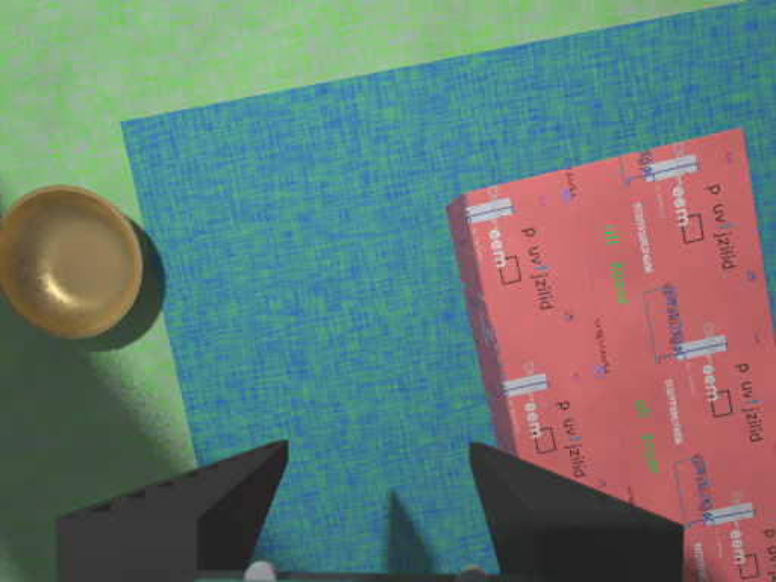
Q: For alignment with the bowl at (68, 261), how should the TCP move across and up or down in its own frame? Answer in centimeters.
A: left: 19.3 cm and up: 6.6 cm
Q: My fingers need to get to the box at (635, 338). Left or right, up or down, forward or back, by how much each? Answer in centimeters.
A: right: 11.2 cm, up: 3.0 cm and forward: 5.2 cm
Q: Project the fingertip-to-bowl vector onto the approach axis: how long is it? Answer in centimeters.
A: 12.9 cm
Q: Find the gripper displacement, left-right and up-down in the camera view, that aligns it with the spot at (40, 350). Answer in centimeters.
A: left: 21.9 cm and up: 0.9 cm
